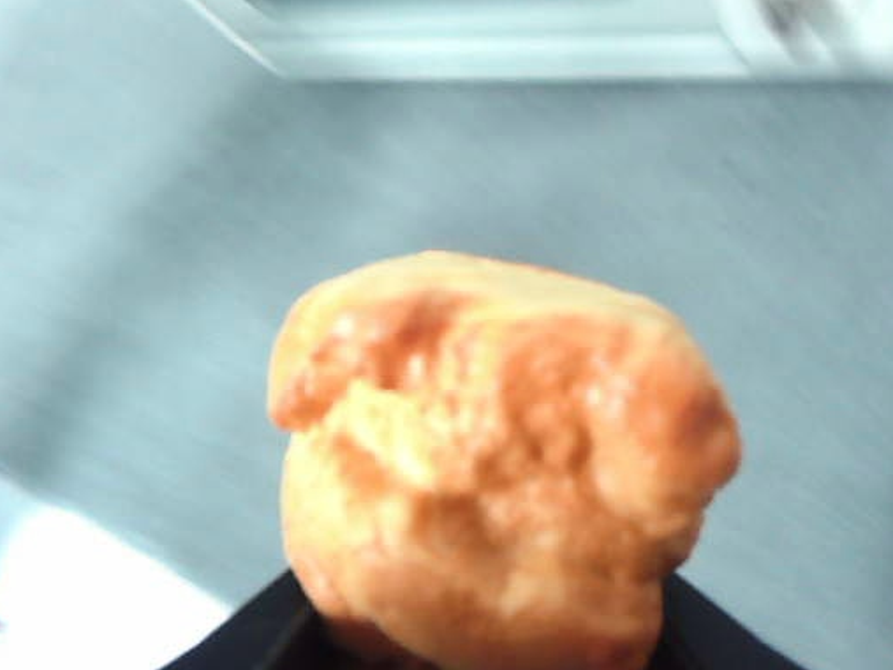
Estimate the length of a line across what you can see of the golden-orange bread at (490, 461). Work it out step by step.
Physical size ~ 4.8 cm
Edge pixels: (271, 358), (687, 555)
Apparent size = sqrt((687 - 271)**2 + (555 - 358)**2) = 460 px
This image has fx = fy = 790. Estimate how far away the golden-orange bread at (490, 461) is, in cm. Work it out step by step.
Depth = focal length * physical size / apparent size = 790 * 4.8 / 460 = 8.2 cm
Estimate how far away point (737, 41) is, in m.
0.30
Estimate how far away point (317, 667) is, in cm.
9.7
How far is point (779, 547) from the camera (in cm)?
27.9
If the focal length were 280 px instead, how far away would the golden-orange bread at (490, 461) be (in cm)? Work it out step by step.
Depth = focal length * physical size / apparent size = 280 * 4.8 / 460 = 2.9 cm
